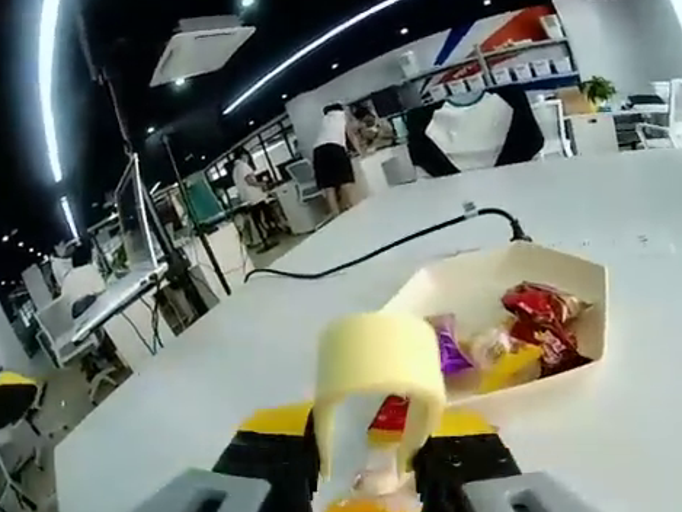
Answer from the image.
[request] By how much does the camera's distance to the spot at (140, 402) exceed its distance to the white container seen at (595, 313)?
A) 0.167 m
B) 0.060 m
C) 0.278 m
D) 0.100 m
[reply] A
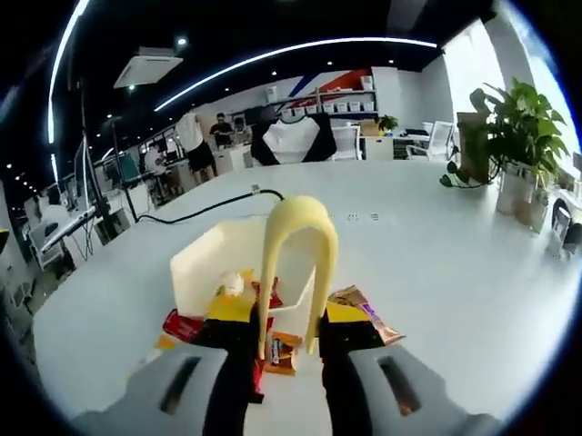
[request] By how much does the camera's distance to the container seen at (205, 263) exceed its distance to the packets seen at (281, 355)?
A) 0.201 m
B) 0.138 m
C) 0.094 m
[reply] B
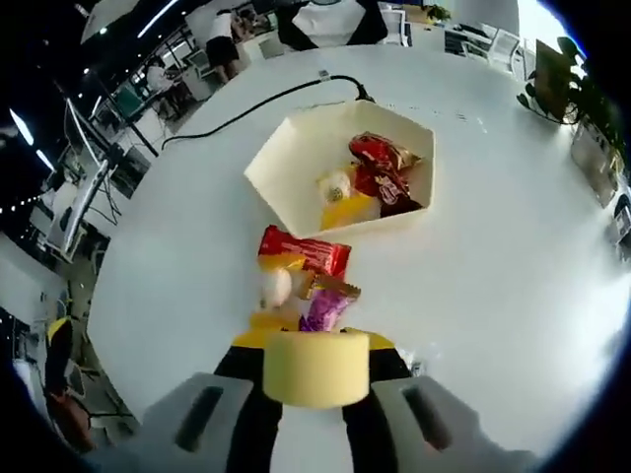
[request] By how much does the camera's distance to the red wrapper seen at (304, 252) exceed its distance to the purple snack packet seen at (323, 309)?
A) 0.004 m
B) 0.009 m
C) 0.016 m
D) 0.031 m
[reply] D
